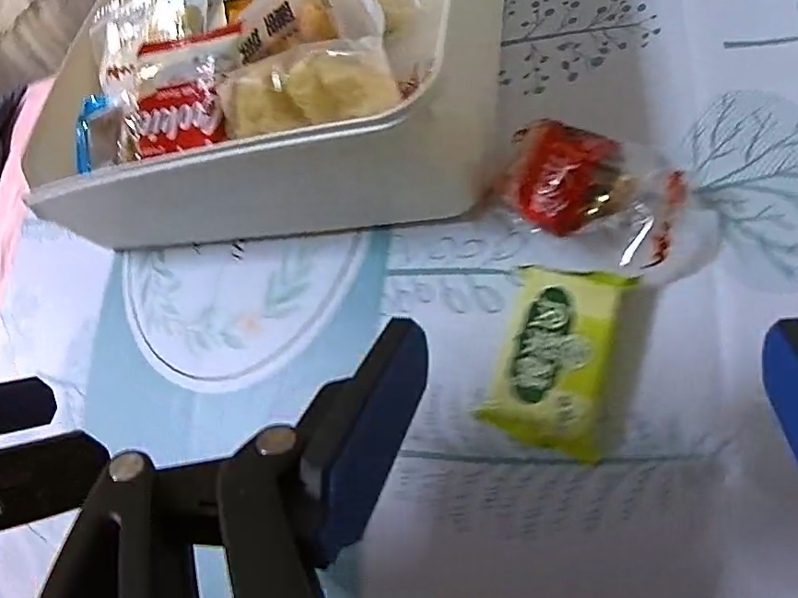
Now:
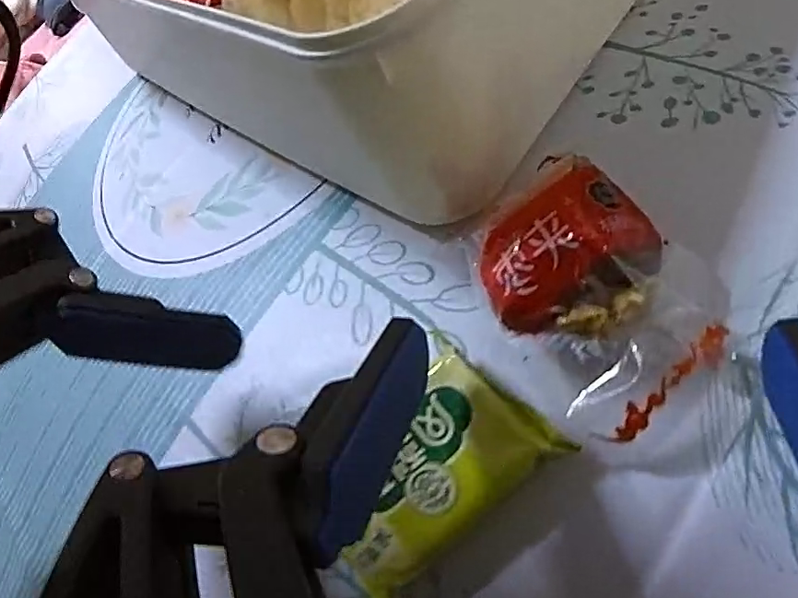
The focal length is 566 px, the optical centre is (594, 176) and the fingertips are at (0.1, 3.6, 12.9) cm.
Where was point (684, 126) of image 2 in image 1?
[583, 75]
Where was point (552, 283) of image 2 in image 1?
[574, 194]
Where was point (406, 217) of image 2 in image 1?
[444, 217]
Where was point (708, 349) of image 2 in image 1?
[677, 186]
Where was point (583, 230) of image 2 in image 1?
[576, 156]
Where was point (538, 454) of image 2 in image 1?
[620, 294]
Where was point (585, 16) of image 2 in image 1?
[491, 28]
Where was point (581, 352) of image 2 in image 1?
[610, 224]
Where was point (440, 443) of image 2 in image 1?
[561, 323]
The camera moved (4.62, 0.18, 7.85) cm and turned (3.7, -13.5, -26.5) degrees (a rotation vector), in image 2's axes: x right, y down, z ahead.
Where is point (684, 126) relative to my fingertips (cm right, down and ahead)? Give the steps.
Match in image 1: (583, 75)
Lens distortion: small
Without the rotation = (583, 75) rotated by (-3.7, 13.5, 26.5) degrees = (753, 145)
Disparity in x = 753 - 684 = 69 px
Pixels from centre = 753 - 594 = 159 px
Depth = (focal length × move right - pixels from centre × move ahead) / disparity = (566 × 4.62 - 159 × 7.85) / 69 = (2614.92 - 1248.15) / 69 = 1366.77 / 69 = 19.8 cm
Right of the camera = (x - centre x) × depth / focal length = (684 - 594) × 19.8 / 566 = 3.1 cm
Down from the camera = (y - centre y) × depth / focal length = (126 - 176) × 19.8 / 566 = -1.7 cm
Offset = (right, down, depth) - fingertips = (3.1, -1.7, 19.8) - (0.1, 3.6, 12.9) = (3.0, -5.3, 6.9) cm
Between the fingers? no
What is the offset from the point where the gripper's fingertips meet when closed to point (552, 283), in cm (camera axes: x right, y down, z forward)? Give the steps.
Match in image 1: (574, 194)
Lens distortion: small
Without the rotation = (574, 194) rotated by (-3.7, 13.5, 26.5) degrees = (690, 250)
Disparity in x = 690 - 552 = 138 px
Pixels from centre = 690 - 594 = 96 px
Depth = (focal length × move right - pixels from centre × move ahead) / disparity = (566 × 4.62 - 96 × 7.85) / 138 = (2614.92 - 753.6) / 138 = 1861.32 / 138 = 13.5 cm
Right of the camera = (x - centre x) × depth / focal length = (552 - 594) × 13.5 / 566 = -1.0 cm
Down from the camera = (y - centre y) × depth / focal length = (283 - 176) × 13.5 / 566 = 2.6 cm
Offset = (right, down, depth) - fingertips = (-1.0, 2.6, 13.5) - (0.1, 3.6, 12.9) = (-1.1, -1.0, 0.6) cm
Between the fingers? maybe
